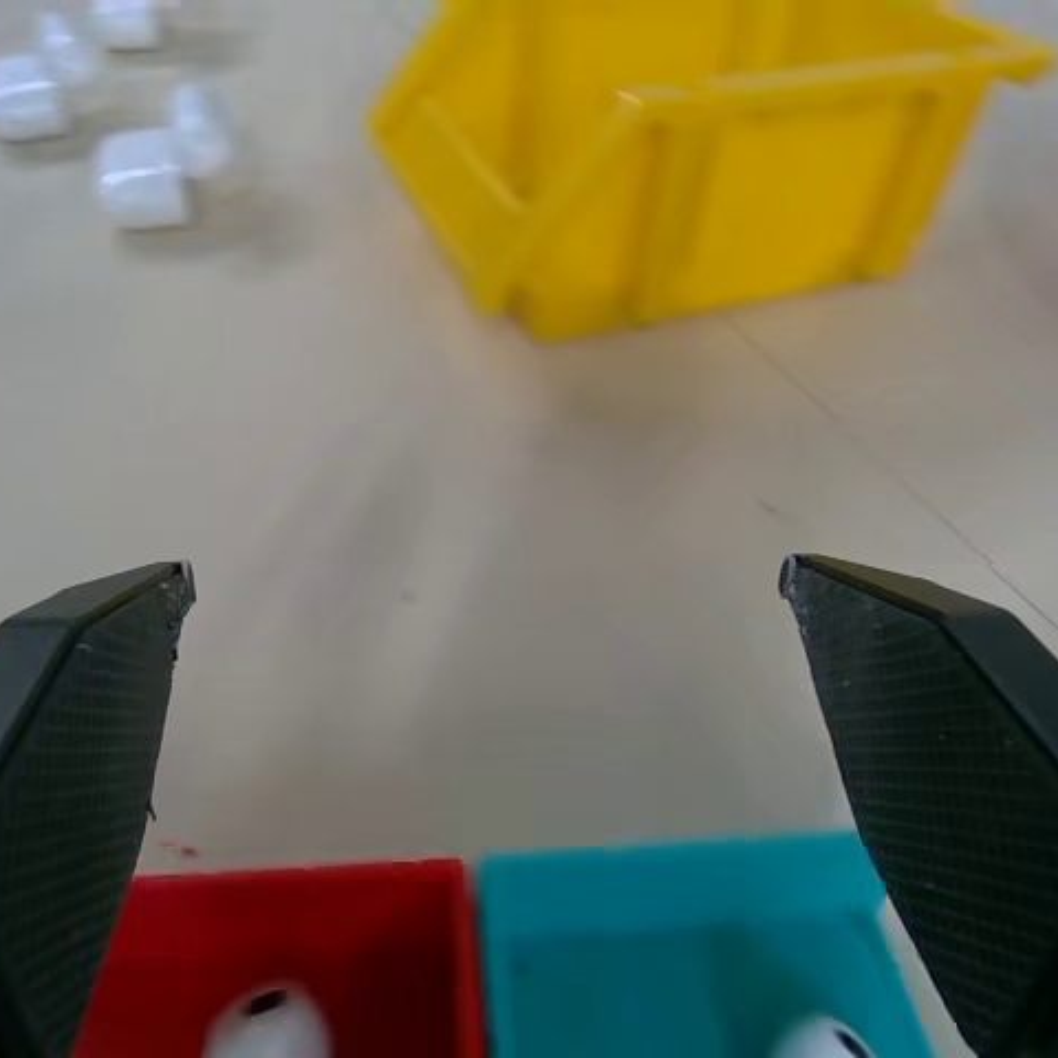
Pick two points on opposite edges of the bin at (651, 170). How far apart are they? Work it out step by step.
True size ≈ 18.7 cm
Endpoints: (391, 170), (953, 170)
Apparent size = 953 - 391 = 562 px
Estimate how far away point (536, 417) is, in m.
0.266
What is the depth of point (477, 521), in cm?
23.5
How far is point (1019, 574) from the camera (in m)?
0.231
